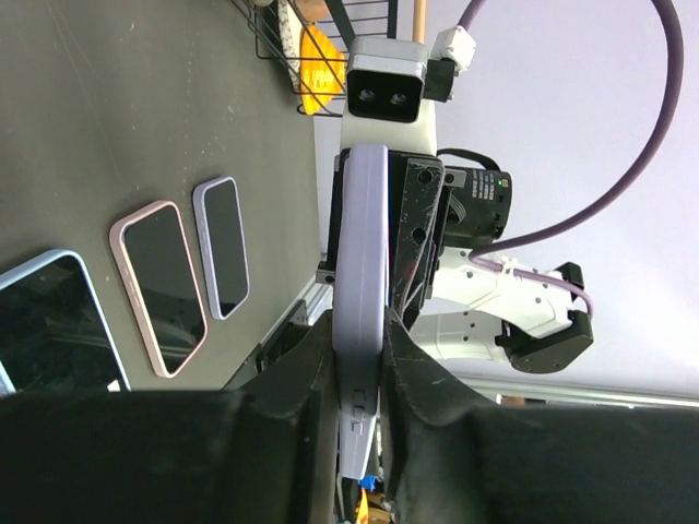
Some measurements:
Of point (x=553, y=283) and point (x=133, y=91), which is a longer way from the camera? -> Point (x=553, y=283).
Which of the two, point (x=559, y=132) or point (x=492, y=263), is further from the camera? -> Point (x=559, y=132).
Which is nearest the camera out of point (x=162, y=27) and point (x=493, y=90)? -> Point (x=162, y=27).
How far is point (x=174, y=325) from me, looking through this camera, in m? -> ~0.391 m.
